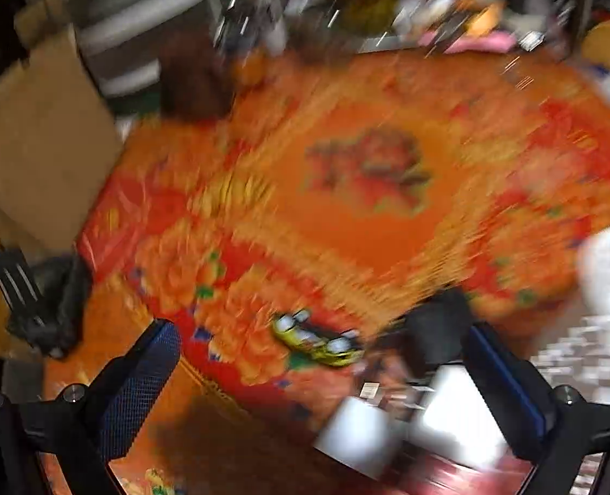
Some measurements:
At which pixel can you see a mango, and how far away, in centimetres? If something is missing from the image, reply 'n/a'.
n/a

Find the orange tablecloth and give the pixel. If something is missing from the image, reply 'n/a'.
(x=357, y=220)

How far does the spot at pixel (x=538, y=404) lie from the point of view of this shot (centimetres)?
6.1 centimeters

